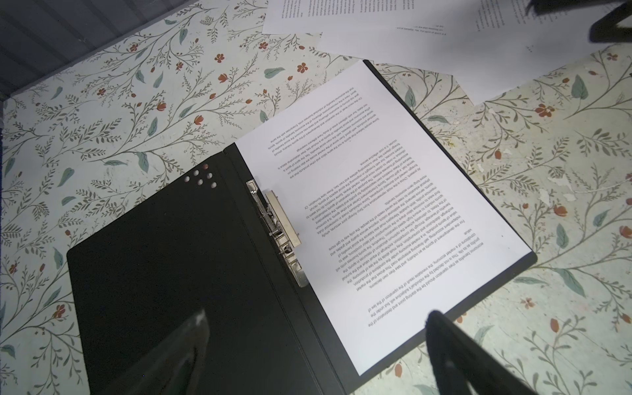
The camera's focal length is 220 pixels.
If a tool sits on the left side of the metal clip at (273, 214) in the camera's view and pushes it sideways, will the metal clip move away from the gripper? No
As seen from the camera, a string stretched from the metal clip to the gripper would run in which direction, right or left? Right
